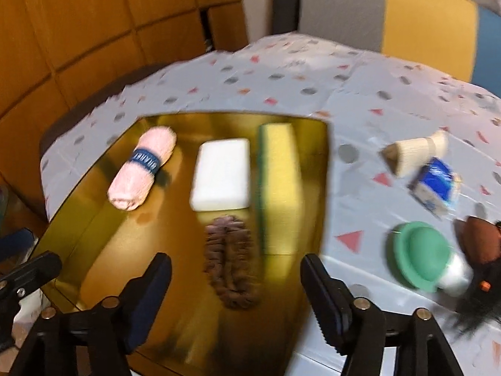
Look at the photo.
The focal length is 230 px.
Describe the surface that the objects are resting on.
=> The objects are on a table covered with a pale patterned cloth, some of them inside a shiny gold tray.
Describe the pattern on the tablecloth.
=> Grey dots and reddish triangles
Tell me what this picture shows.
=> A black gripper reaches over a gold tray holding a pink roll, a white block, a yellow and green sponge and a brown fuzzy ring, with more small items on the table to the right.
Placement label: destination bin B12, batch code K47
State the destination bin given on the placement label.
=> Bin B12
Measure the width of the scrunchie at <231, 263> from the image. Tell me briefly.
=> Side to side, the width of the scrunchie at <231, 263> is about 3.8 centimetres.
